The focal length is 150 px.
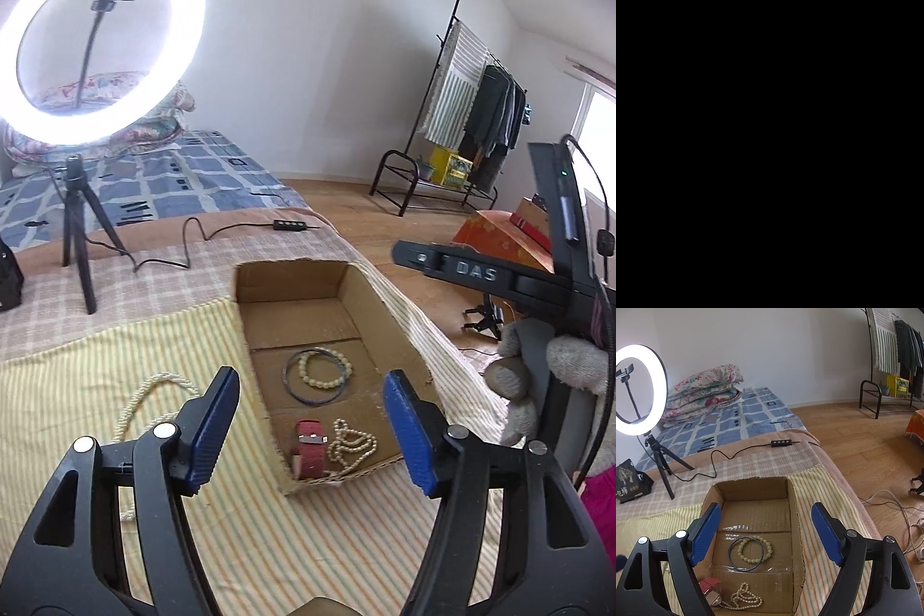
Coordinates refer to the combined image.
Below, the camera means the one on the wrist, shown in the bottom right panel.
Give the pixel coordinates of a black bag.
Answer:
[627, 483]

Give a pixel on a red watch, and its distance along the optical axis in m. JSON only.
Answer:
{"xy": [709, 584], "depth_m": 0.146}

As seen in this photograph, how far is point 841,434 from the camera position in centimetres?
106.9

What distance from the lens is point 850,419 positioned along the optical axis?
4.143ft

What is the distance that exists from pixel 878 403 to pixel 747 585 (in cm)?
172.4

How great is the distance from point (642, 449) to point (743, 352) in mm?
1252

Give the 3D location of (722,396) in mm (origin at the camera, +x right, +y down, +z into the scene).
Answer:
(-349, -484, 961)

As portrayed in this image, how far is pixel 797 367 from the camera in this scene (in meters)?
1.317

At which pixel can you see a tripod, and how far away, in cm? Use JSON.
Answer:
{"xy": [658, 455], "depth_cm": 34.1}

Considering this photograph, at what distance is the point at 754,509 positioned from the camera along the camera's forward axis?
0.992 ft

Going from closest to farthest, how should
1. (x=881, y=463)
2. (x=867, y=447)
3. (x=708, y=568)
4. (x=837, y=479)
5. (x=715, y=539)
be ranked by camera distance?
(x=708, y=568)
(x=715, y=539)
(x=837, y=479)
(x=881, y=463)
(x=867, y=447)

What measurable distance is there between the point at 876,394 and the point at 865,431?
2.037ft

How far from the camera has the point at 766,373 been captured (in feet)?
4.338

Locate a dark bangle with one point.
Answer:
(731, 559)

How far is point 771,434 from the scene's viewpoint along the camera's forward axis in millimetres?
543

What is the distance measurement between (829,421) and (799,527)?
4.156 ft

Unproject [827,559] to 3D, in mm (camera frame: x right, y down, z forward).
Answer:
(102, 170, 200)

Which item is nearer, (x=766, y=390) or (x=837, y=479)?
(x=837, y=479)

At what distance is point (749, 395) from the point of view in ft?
3.919

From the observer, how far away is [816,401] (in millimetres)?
1597

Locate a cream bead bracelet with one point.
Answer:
(755, 549)

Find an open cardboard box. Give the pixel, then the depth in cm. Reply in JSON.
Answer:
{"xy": [794, 505], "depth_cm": 24.0}

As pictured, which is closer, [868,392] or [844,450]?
[844,450]
